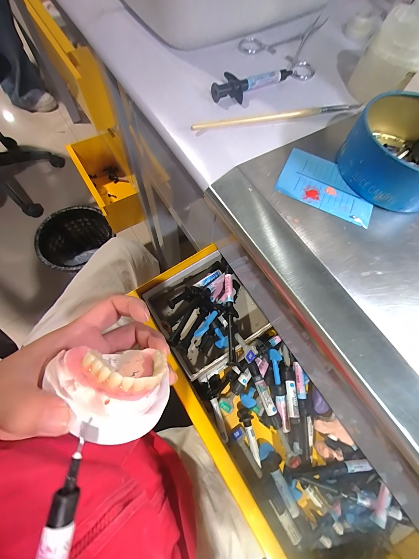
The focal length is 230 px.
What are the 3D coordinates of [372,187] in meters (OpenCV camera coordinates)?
(0.132, -0.074, 0.189)

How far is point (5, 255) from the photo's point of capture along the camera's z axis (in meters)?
1.07

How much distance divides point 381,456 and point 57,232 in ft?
3.33

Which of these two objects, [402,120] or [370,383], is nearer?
[370,383]

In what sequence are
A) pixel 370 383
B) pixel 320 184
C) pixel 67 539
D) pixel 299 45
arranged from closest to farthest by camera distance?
pixel 67 539, pixel 370 383, pixel 320 184, pixel 299 45

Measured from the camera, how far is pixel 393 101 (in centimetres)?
21.3

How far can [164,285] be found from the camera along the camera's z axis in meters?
0.33

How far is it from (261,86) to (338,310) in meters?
0.24

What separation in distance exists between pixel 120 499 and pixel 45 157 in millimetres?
1443

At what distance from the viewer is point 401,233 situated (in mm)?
189

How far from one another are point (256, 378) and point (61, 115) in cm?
165.2

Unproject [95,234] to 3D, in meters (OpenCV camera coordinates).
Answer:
(-0.481, -0.188, 0.984)

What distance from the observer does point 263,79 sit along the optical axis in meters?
0.24

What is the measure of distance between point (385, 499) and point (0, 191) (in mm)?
1477

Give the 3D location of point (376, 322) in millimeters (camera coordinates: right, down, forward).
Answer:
(114, 29, 159)

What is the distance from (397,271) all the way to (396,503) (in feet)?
0.85

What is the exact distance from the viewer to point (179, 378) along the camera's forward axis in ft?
0.86

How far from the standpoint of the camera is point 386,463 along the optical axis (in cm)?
26.5

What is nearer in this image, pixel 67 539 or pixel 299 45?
pixel 67 539

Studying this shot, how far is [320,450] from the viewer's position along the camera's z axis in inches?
10.72

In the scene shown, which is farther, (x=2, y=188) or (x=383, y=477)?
(x=2, y=188)

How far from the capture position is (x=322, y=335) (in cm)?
17.0

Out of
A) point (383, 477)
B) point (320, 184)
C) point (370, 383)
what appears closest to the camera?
point (370, 383)
